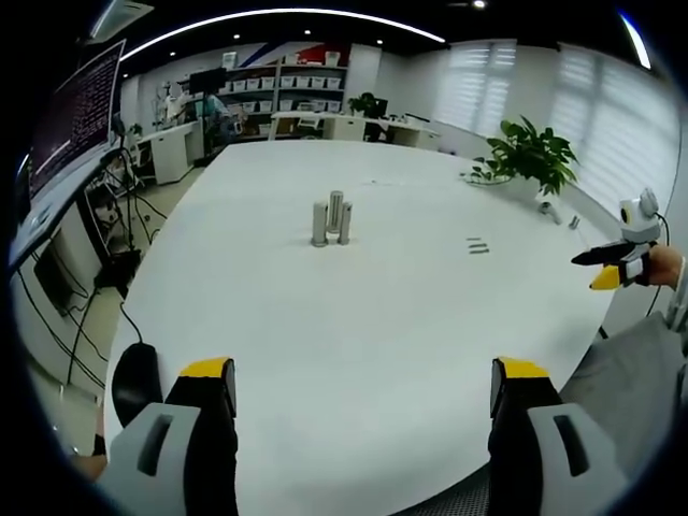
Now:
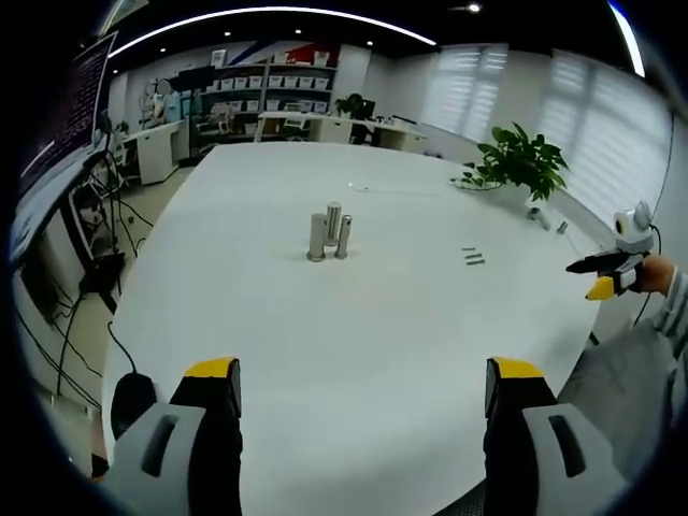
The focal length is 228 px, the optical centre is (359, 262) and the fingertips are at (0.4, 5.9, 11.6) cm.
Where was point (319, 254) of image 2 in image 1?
[322, 240]
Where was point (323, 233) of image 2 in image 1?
[324, 220]
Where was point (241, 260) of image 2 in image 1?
[247, 247]
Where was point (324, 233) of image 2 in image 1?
[325, 220]
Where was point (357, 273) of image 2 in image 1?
[359, 260]
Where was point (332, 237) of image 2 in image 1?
[335, 224]
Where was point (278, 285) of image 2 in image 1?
[281, 268]
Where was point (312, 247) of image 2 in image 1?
[315, 234]
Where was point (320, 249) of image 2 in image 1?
[323, 235]
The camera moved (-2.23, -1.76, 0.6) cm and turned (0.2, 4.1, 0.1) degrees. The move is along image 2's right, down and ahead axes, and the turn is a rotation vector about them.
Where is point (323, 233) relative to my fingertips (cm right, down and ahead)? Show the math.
Same point in image 1: (324, 220)
Lens distortion: small
Corrected for the turn = (324, 220) rotated by (-0.2, -4.1, -0.1) degrees = (307, 220)
Shift in x = 307 − 323 = -16 px
Pixels from centre = 307 − 359 = -52 px
Depth = (focal length × move right − pixels from centre × move ahead) / shift = (228 × (-2.23) − (-52) × 0.6) / (-16) = (-508.44 − (-31.2)) / (-16) = -477.24 / (-16) = 29.8 cm
Right of the camera ≈ -4.9 cm
Down from the camera ≈ -3.8 cm
Offset = (right, down, depth) − fingertips = (-4.9, -3.8, 29.8) − (0.4, 5.9, 11.6) = (-5.3, -9.7, 18.2) cm
Between the fingers? no
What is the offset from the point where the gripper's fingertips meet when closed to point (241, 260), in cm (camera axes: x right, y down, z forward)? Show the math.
Same point in image 1: (247, 247)
Lens distortion: small
Corrected for the turn = (247, 247) rotated by (-0.2, -4.1, -0.1) degrees = (226, 247)
Shift in x = 226 − 241 = -15 px
Pixels from centre = 226 − 359 = -133 px
Depth = (focal length × move right − pixels from centre × move ahead) / shift = (228 × (-2.23) − (-133) × 0.6) / (-15) = (-508.44 − (-79.8)) / (-15) = -428.64 / (-15) = 28.6 cm
Right of the camera ≈ -16.5 cm
Down from the camera ≈ -0.3 cm
Offset = (right, down, depth) − fingertips = (-16.5, -0.3, 28.6) − (0.4, 5.9, 11.6) = (-16.9, -6.2, 17.0) cm
Between the fingers? no
